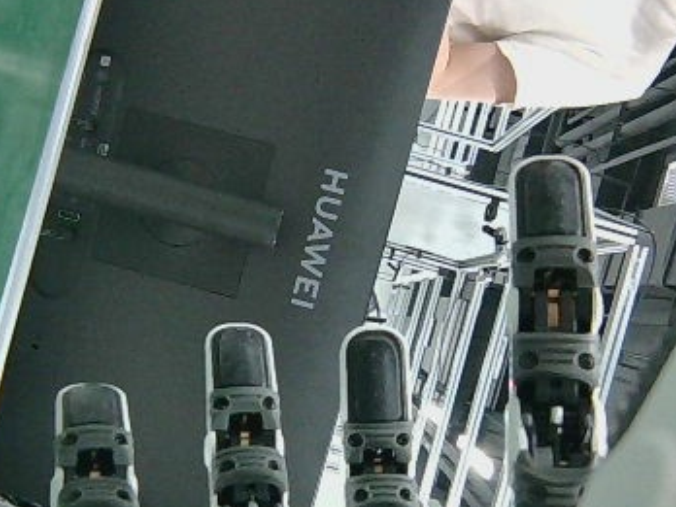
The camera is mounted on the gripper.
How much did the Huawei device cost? I can't tell its price from the photo.
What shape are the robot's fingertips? They are elongated with rounded ends.
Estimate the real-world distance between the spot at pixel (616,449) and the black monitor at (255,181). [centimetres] 63.2
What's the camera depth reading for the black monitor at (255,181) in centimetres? 70.4
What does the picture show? Robotic fingers are held in front of the back of a dark Huawei monitor, with metal frames and part of a person in light clothing behind it.
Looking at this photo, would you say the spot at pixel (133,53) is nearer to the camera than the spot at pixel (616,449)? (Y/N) N
